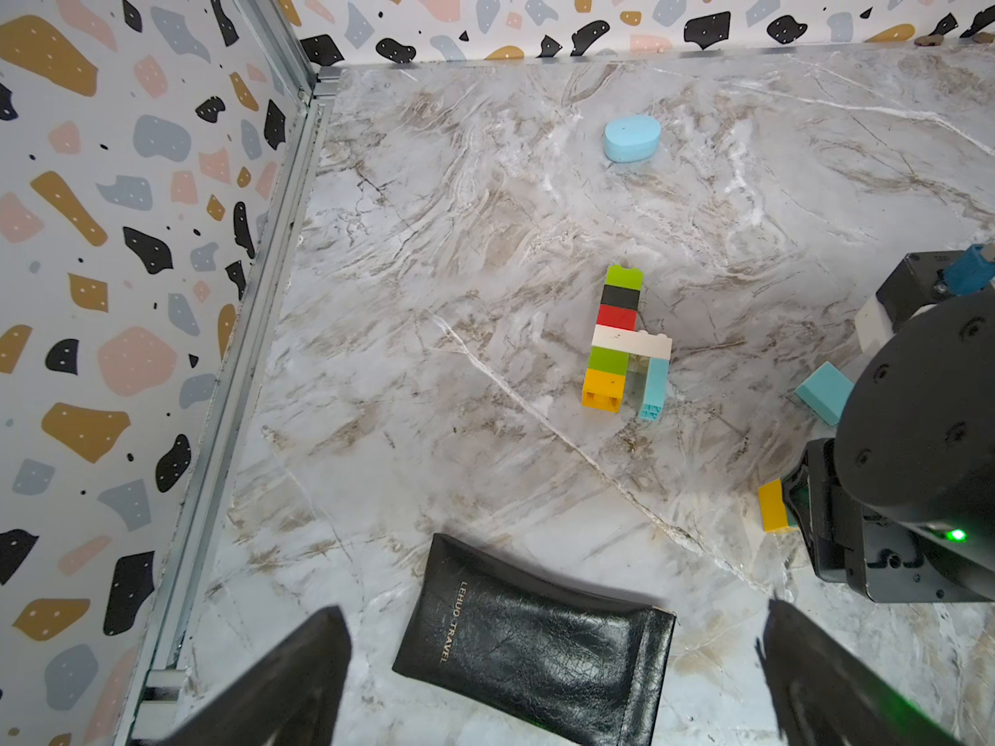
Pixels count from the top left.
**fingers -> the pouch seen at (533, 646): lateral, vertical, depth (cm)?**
left 1.4 cm, down 18.3 cm and forward 11.5 cm

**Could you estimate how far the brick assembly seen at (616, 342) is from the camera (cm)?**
34.5 cm

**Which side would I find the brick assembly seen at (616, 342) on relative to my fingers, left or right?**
right

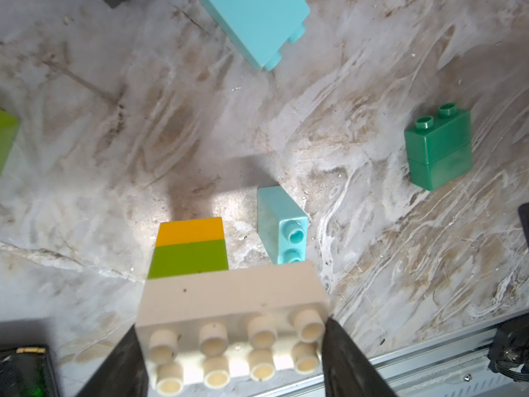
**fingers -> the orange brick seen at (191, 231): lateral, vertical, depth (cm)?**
left 2.1 cm, up 1.7 cm and forward 3.7 cm

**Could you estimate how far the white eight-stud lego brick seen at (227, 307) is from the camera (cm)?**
8.3 cm

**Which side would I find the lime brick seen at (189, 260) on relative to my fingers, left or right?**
left

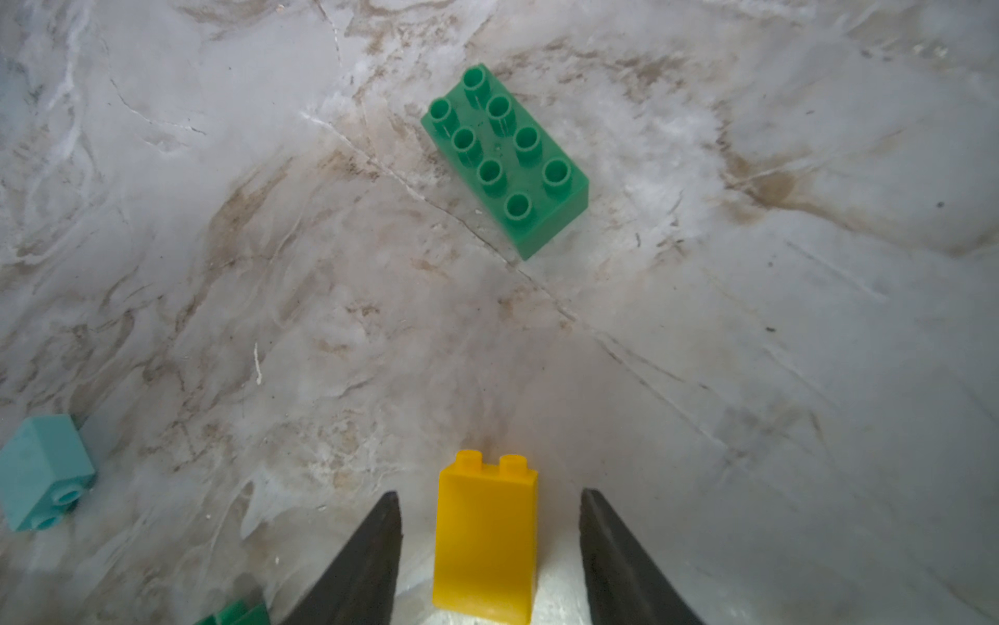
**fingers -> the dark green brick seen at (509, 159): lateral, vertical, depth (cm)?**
right 0.5 cm, up 7.7 cm and forward 7.1 cm

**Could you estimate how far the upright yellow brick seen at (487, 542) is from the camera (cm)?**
11.1 cm

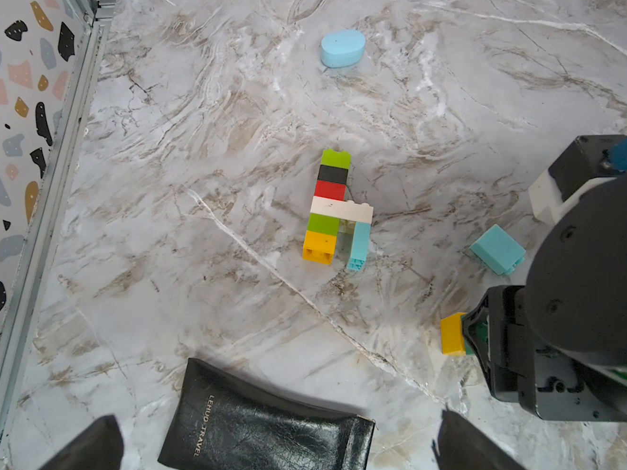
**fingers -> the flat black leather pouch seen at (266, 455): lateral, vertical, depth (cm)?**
left 1.0 cm, down 18.6 cm and forward 10.9 cm

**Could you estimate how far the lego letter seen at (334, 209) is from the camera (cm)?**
33.7 cm

